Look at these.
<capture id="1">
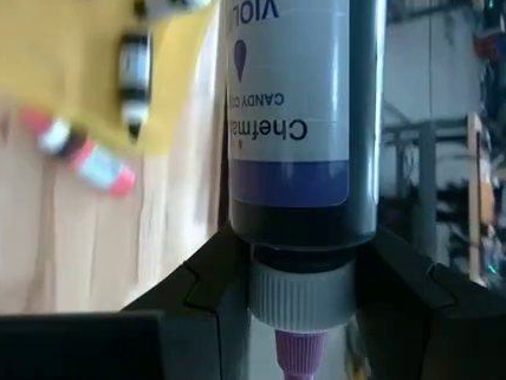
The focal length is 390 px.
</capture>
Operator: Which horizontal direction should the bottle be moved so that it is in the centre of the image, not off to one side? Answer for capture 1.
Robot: Right.
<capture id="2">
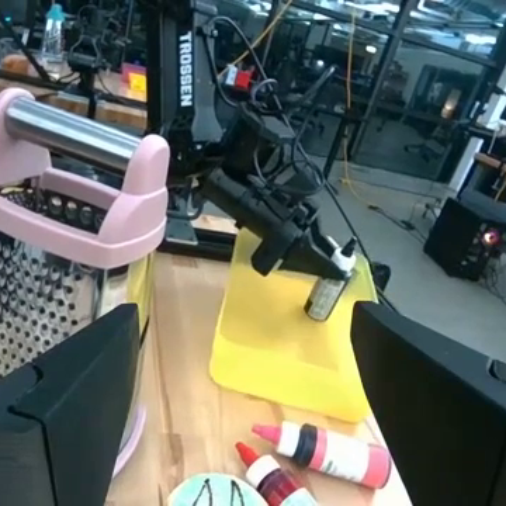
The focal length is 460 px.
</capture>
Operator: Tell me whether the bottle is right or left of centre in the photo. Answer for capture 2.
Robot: Right.
